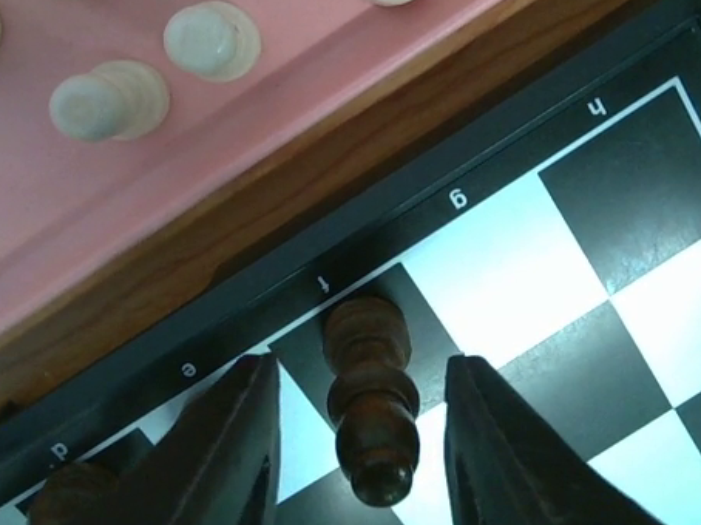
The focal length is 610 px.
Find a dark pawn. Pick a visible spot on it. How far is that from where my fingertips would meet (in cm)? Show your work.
Where the fingertips would meet: at (364, 392), depth: about 9.5 cm
Dark pawn: at (374, 402), depth: about 9.2 cm
Forward = object depth - fingertip depth = 9.2 - 9.5 = -0.3 cm
Right of the fingertips: about 0.1 cm
Down from the fingertips: about 0.0 cm
Distance = sqrt(forward^2 + right^2 + down^2) = sqrt((-0.3)^2 + 0.1^2 + 0.0^2) = 0.3 cm
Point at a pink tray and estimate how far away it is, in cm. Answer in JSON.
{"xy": [0, 210], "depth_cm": 12.5}
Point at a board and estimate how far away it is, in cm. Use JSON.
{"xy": [615, 240], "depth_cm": 12.1}
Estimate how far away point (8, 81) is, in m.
0.119
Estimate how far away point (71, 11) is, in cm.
11.8
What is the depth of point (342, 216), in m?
0.117
